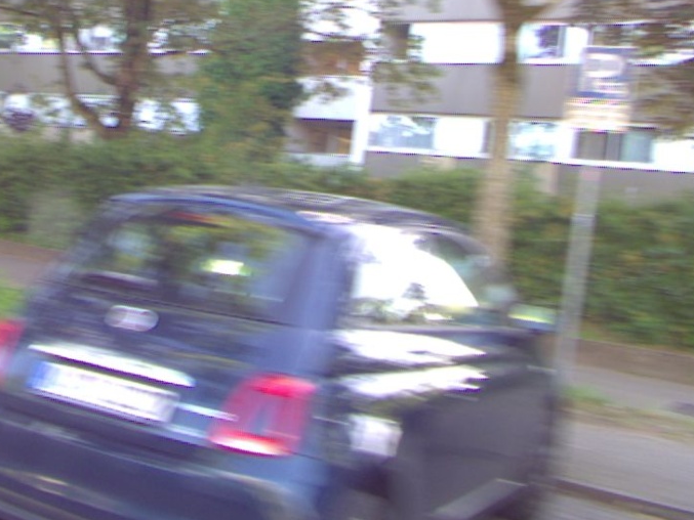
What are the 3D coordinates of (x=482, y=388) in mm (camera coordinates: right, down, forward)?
(522, 493, 4231)

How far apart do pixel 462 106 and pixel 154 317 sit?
30720 millimetres

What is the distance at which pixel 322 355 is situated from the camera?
10.7 ft

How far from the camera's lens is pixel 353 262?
3.55 m

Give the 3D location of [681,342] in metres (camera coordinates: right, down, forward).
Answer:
(3.58, 0.86, 11.91)

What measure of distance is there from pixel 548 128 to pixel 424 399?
29.8 metres

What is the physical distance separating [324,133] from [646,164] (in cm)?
1575

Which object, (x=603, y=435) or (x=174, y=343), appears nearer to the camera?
(x=174, y=343)

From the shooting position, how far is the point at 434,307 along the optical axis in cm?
400

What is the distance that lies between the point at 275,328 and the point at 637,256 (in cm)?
957

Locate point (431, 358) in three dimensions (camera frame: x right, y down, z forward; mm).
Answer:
(293, 345, 3813)

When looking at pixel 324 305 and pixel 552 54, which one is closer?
pixel 324 305

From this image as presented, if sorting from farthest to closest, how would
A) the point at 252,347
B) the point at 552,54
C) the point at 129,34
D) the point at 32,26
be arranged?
the point at 552,54 > the point at 32,26 > the point at 129,34 > the point at 252,347

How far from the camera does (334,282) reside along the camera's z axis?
3.43m

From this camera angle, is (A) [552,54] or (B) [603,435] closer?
(B) [603,435]

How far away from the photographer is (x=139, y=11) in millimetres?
19010

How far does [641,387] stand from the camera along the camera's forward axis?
10.6 metres

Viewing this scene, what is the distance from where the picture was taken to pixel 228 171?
15119mm

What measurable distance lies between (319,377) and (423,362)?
670 mm

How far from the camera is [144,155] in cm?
1569

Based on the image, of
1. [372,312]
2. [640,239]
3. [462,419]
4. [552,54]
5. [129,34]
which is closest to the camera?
[372,312]

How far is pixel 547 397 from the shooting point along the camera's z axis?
16.9 ft

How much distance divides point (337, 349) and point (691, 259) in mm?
9438
